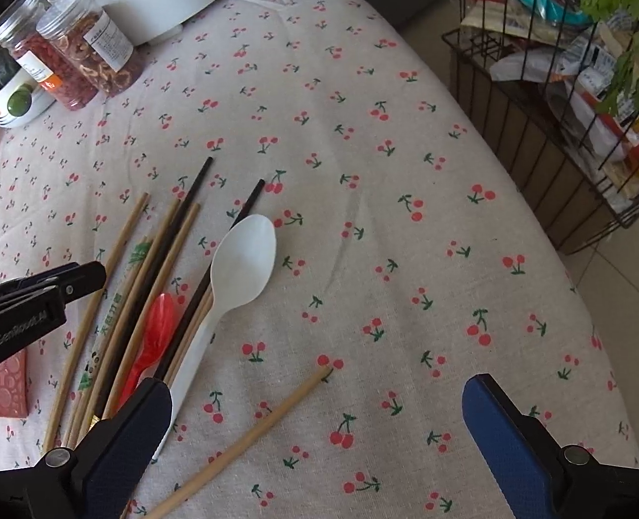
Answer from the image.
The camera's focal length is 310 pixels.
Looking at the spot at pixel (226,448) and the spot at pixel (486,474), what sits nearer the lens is the spot at pixel (486,474).
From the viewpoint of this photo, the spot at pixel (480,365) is 167mm away.
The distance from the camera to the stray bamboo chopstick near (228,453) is 179mm.
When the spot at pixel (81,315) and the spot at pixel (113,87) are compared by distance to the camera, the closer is the spot at pixel (81,315).
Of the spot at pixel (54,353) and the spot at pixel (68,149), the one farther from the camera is the spot at pixel (68,149).
